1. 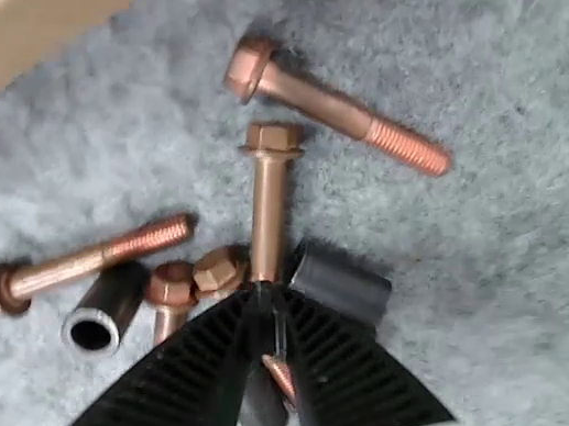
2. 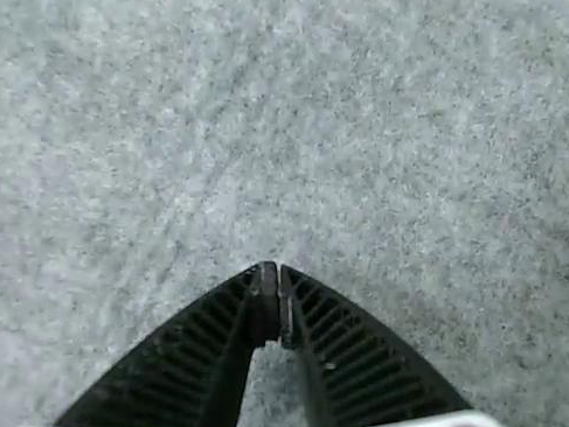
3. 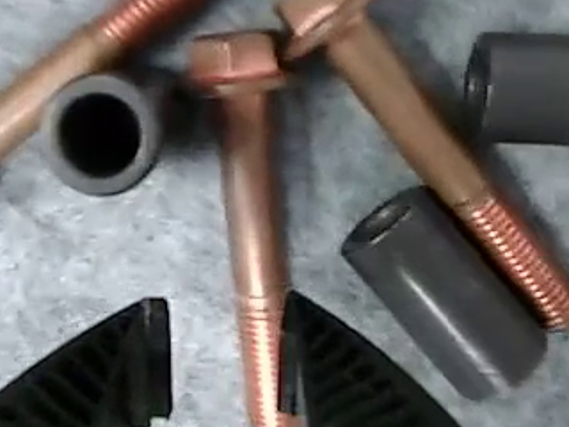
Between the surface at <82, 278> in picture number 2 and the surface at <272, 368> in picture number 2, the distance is two inches.
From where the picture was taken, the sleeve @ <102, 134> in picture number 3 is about five inches away.
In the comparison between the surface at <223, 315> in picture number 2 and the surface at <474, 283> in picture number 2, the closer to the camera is the surface at <223, 315> in picture number 2.
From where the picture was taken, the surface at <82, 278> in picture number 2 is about six inches away.
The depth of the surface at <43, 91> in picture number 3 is six inches.
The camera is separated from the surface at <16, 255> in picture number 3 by six inches.
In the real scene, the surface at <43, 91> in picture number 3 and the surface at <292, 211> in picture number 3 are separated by two inches, point to point.
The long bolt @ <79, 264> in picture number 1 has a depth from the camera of seven inches.
